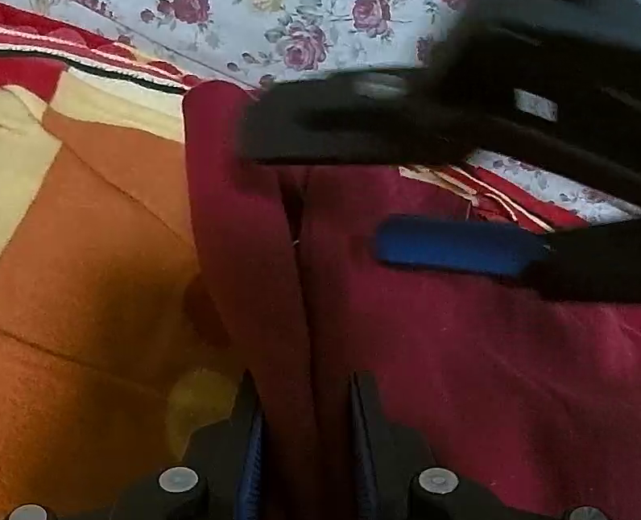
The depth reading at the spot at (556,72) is 0.060 metres.
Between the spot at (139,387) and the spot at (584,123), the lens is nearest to the spot at (584,123).
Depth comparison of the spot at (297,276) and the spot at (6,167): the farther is the spot at (6,167).
